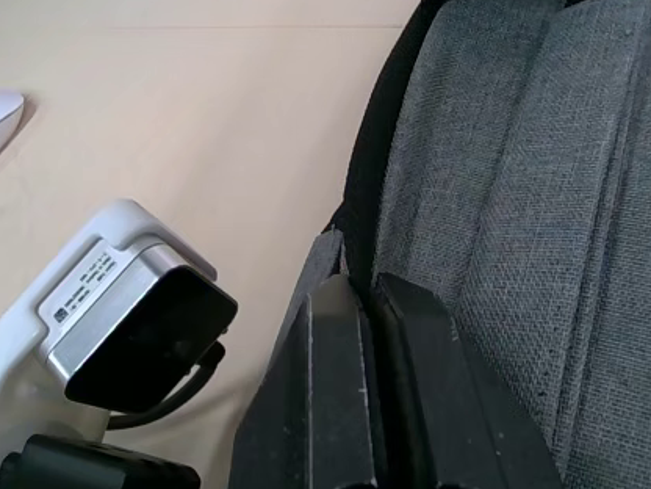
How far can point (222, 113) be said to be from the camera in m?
0.335

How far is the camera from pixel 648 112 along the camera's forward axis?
0.110 m

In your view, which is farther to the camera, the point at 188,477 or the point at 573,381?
the point at 188,477

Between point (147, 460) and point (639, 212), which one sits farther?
point (147, 460)

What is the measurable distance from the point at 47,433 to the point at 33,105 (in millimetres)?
353

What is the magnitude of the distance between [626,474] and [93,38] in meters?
0.466

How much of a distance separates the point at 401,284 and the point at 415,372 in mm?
22

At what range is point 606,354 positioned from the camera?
8.9 centimetres

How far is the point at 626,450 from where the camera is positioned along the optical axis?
0.083 m

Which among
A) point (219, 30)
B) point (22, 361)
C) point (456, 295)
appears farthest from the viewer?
point (219, 30)

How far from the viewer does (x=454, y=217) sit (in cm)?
11.1

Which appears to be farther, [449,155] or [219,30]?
[219,30]

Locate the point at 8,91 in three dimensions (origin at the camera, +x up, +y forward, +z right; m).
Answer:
(0.111, 0.434, -0.230)

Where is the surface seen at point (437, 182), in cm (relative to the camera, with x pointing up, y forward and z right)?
(1.2, 11.7, 2.1)

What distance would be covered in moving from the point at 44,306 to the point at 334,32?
9.53 inches

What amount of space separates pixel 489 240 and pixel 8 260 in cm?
32.1

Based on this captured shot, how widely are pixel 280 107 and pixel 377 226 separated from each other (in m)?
0.217

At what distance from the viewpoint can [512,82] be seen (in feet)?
0.409

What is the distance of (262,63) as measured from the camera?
34.4 cm

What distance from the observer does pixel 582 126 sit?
10.9 cm

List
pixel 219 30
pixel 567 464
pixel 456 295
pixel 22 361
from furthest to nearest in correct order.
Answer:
pixel 219 30
pixel 22 361
pixel 456 295
pixel 567 464

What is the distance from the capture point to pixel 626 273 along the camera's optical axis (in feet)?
0.311

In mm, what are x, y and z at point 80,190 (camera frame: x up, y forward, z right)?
(32, 353, -143)
